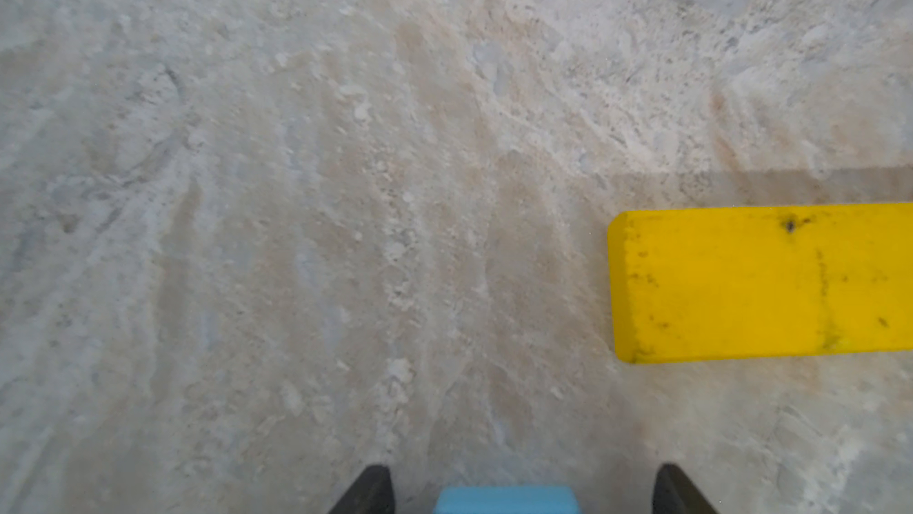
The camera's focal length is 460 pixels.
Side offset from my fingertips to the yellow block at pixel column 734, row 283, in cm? Should be 4.3 centimeters right.
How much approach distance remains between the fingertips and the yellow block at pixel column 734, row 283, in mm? Approx. 18 millimeters.
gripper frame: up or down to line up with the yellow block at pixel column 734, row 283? It's up in the gripper's frame.
